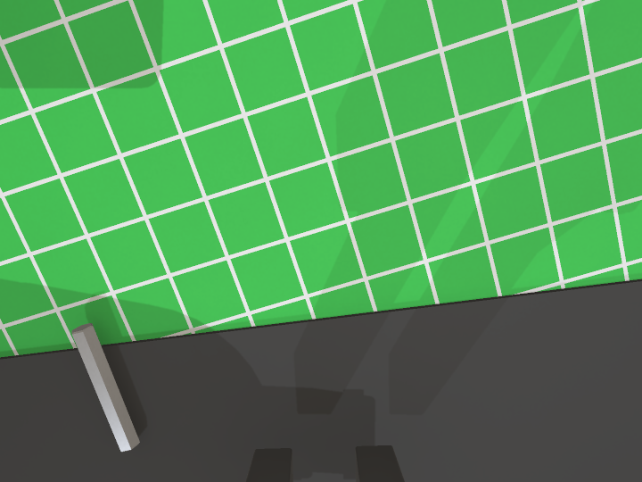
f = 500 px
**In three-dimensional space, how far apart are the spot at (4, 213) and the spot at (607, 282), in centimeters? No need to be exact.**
14 centimeters.

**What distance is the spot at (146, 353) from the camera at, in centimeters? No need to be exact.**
12 centimeters.

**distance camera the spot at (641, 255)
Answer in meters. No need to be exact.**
0.12 meters.

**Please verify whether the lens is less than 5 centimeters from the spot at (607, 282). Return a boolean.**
False

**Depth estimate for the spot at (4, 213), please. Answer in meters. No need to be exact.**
0.12 meters.

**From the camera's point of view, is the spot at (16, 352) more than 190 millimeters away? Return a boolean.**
False

